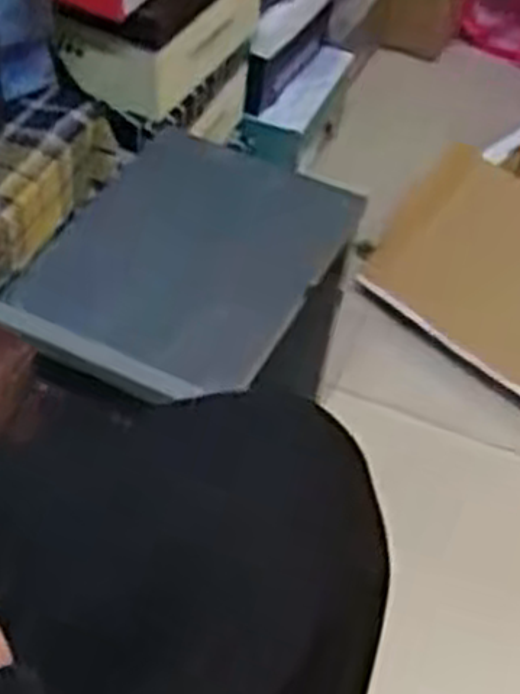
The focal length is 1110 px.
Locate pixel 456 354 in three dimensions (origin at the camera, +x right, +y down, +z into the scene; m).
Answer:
(0.220, 0.008, 1.277)

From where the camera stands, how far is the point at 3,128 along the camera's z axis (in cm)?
98.0

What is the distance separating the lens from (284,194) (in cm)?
110.6

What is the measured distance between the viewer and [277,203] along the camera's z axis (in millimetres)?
1120

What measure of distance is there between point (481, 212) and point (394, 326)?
0.17 meters

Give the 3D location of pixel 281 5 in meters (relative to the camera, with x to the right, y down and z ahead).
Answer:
(0.026, -0.417, 1.361)

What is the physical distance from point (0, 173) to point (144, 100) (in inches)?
9.30

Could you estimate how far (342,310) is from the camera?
53.46 inches

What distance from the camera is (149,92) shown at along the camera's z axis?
43.55 inches

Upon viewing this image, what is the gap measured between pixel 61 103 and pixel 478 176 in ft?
1.74

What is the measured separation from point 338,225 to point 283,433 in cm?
63.7

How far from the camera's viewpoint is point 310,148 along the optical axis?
1.45m

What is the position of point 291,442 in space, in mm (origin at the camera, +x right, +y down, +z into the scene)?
(13, 40, 475)

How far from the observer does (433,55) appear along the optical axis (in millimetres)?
1752

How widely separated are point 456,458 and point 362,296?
22.6 cm

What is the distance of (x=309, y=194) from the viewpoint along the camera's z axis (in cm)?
109.1

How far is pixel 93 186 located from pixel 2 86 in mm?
131

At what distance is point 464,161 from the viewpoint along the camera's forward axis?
52.08 inches
